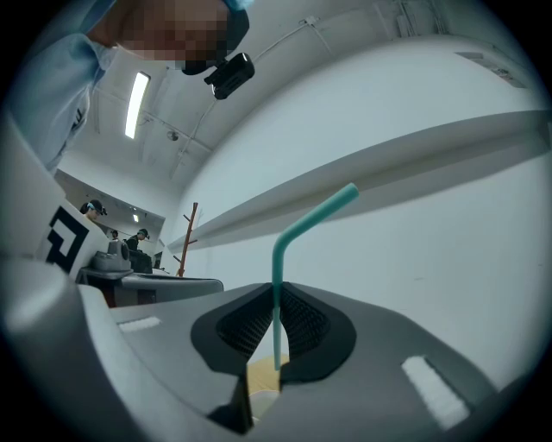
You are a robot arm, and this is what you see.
In camera coordinates, pixel <197, 116> has a depth of 61.5 in.
Looking at pixel <273, 103> and pixel <350, 114>, the camera sits closer to pixel <350, 114>.
Pixel <225, 135> is more remote from the camera than pixel <225, 218> by 37.9 in.
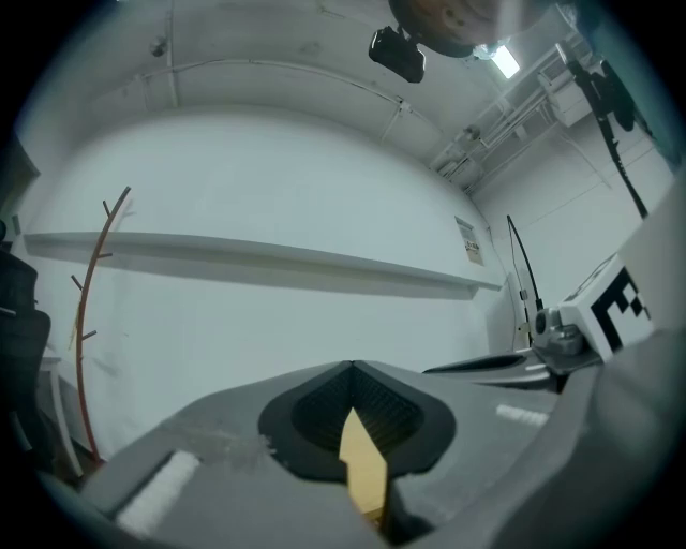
In camera coordinates, pixel <219, 326> has a depth of 24.5 in.
Looking at pixel <442, 223> and pixel <265, 330>, the camera sits closer to pixel <265, 330>.
Pixel <405, 315> is more remote from the camera than pixel <279, 190> by 9.1 in.
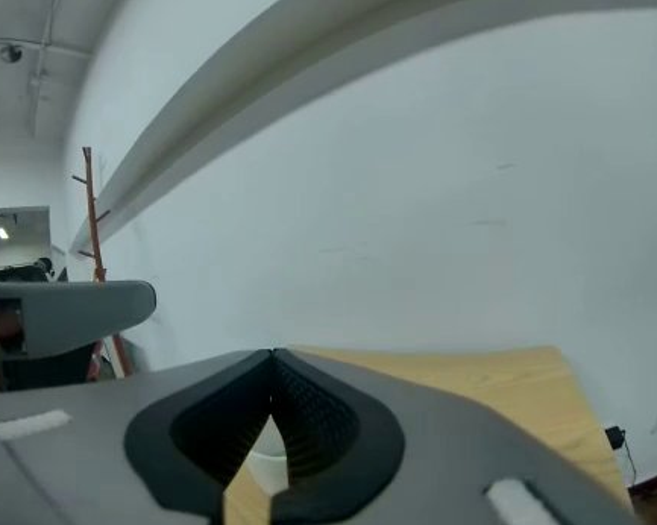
In camera coordinates, pixel <422, 378> has a depth of 15.1 in.
Looking at pixel <170, 222> and pixel <286, 252>, the camera sits closer to pixel <286, 252>.
Pixel <158, 229> is more remote from the camera than pixel <418, 248> by 14.0 in.
